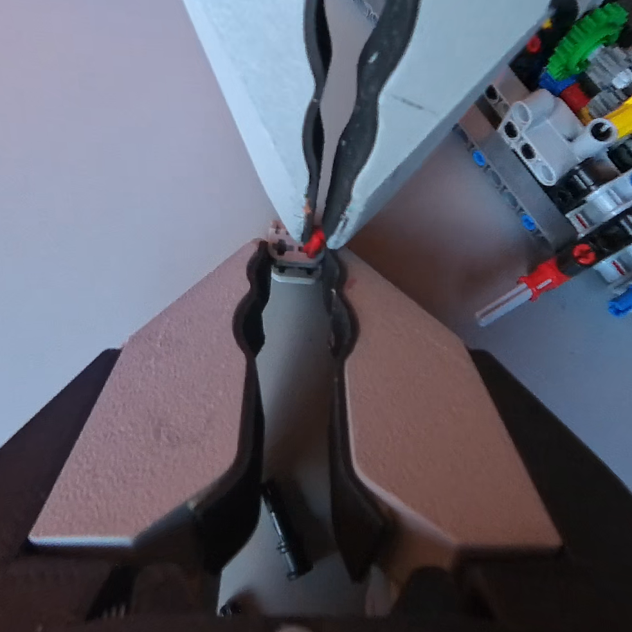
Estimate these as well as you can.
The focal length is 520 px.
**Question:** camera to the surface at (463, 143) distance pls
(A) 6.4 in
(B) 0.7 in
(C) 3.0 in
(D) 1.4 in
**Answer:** A

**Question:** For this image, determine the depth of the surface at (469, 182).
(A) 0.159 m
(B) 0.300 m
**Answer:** A

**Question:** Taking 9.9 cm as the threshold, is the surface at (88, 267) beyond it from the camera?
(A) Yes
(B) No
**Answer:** A

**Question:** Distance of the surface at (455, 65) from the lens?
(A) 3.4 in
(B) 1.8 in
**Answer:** A

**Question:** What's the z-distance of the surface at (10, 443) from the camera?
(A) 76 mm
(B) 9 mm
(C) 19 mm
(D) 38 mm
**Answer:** A

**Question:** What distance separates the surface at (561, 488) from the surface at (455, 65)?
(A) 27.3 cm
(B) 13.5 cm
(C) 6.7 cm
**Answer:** C

